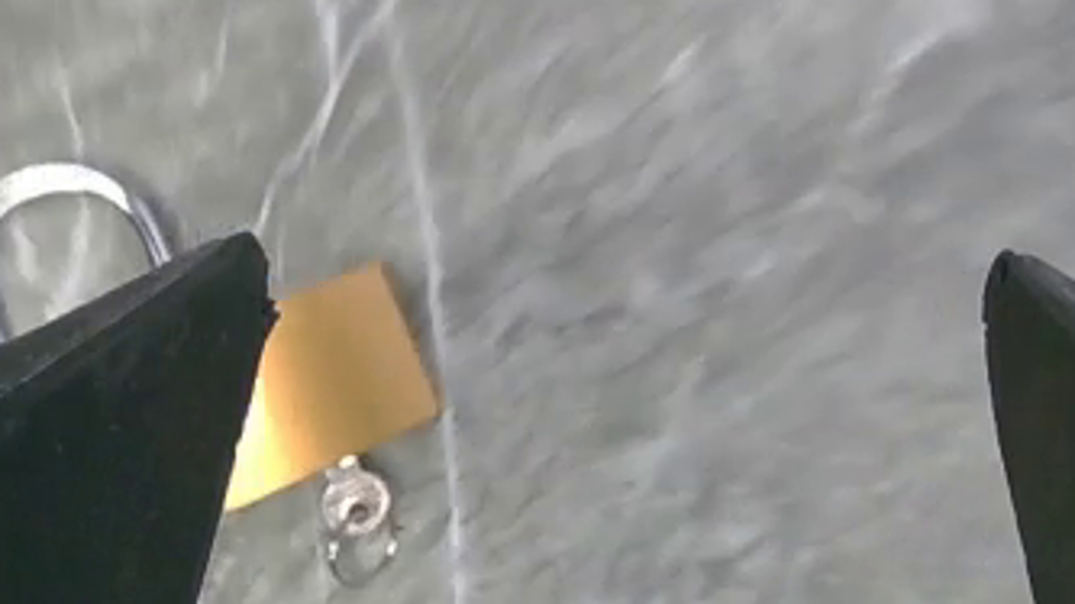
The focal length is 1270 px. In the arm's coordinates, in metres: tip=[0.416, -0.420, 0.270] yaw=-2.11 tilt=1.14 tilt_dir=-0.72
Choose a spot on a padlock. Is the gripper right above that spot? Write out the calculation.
Padlock: at (343, 385)
Going straight down, the gripper lands at: (359, 355)
Offset right in the picture ≈ -0.004 m
Offset up in the picture ≈ -0.009 m
Picture right, in the arm's axes = (cos(yaw), sin(yaw)) = (cos(-2.11), sin(-2.11)) = (-0.513, -0.858)
Picture up, in the arm's axes = (-sin(yaw), cos(yaw)) = (0.858, -0.513)
Move = offset right × picture right + offset up × picture up = -0.004 × (-0.513, -0.858) + (-0.009) × (0.858, -0.513) = (-0.006, 0.008) m
New position = tip + move = (0.416, -0.420) + (-0.006, 0.008) = (0.410, -0.412) m
Length of the move = √((-0.006)² + 0.008²) = 0.010 m
Lined up (within 0.02 m)? 0.010 < 0.02, so yes
